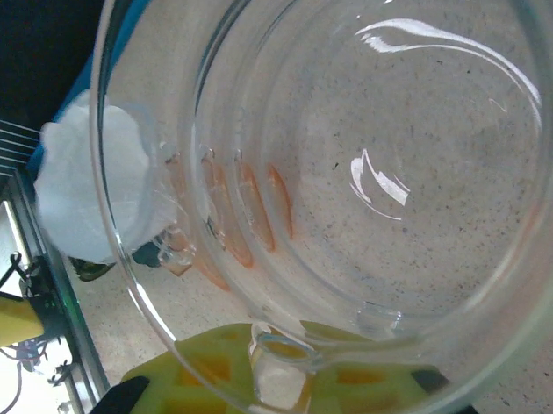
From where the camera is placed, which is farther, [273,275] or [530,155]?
[273,275]

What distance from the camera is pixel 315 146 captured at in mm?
332

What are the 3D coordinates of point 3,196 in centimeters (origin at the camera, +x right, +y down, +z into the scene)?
(-53.6, -2.2, 66.9)

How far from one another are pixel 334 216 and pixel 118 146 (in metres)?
0.189

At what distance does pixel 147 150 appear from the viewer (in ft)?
0.620

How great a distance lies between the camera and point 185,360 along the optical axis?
2.78 inches

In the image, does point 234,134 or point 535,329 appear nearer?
point 535,329

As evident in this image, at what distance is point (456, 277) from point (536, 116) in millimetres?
129

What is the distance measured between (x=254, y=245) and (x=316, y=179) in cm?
9.1

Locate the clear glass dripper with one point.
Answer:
(214, 217)

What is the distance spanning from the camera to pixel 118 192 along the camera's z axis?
0.190m

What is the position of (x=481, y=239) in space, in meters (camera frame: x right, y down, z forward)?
(0.150, 0.024, 0.250)

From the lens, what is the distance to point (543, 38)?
0.249 meters

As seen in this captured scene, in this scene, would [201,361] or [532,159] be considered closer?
[201,361]

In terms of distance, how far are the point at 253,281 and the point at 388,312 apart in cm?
13.3

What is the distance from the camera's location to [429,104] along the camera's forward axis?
283 mm

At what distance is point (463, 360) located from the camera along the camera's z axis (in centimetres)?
24.4

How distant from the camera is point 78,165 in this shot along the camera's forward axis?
21.2 centimetres
